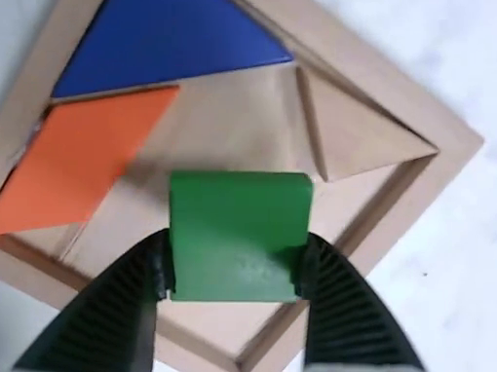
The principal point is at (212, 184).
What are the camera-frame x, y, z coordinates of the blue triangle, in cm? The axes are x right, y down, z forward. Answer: (-1.3, -4.2, 11.8)
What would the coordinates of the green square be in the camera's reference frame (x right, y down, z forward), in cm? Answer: (0.7, 1.4, 11.8)
